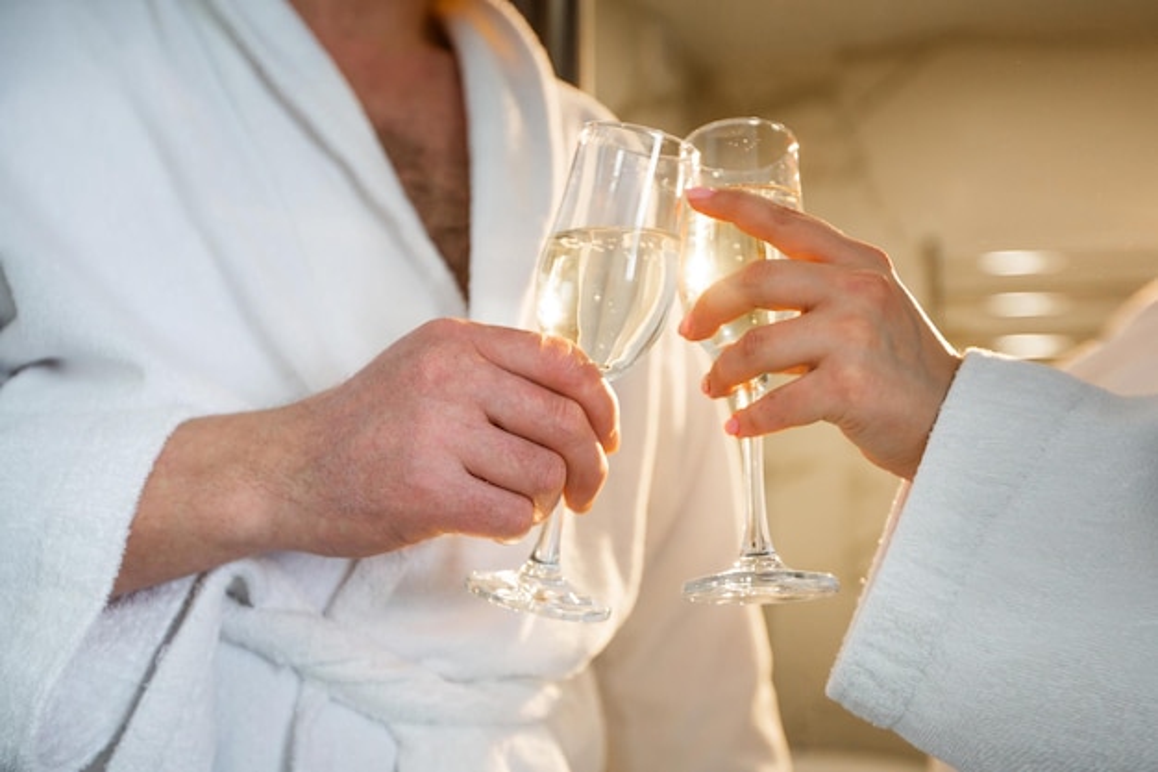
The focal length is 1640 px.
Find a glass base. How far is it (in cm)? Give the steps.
Position in the image: (761, 584)
Endpoints: (685, 585), (838, 582)
Apparent size = √((838 - 685)² + (585 - 582)²) = 153 px
Actual size ≈ 6.5 cm
Depth = focal length × actual size / apparent size = 1640 × 6.5 / 153 = 69.7 cm
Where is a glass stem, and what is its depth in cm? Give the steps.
Position in the image: (753, 489)
Endpoints: (746, 387), (759, 556)
Apparent size = √((759 - 746)² + (556 - 387)²) = 169 px
Actual size ≈ 7.7 cm
Depth = focal length × actual size / apparent size = 1640 × 7.7 / 169 = 74.7 cm
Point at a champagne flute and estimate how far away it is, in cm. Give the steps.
Position in the image: (600, 304)
Endpoints: (533, 611), (640, 126)
Apparent size = √((640 - 533)² + (611 - 126)²) = 497 px
Actual size ≈ 21.5 cm
Depth = focal length × actual size / apparent size = 1640 × 21.5 / 497 = 70.9 cm
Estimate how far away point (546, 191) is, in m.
0.935
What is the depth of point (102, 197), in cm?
81.1
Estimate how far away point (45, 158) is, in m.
0.803
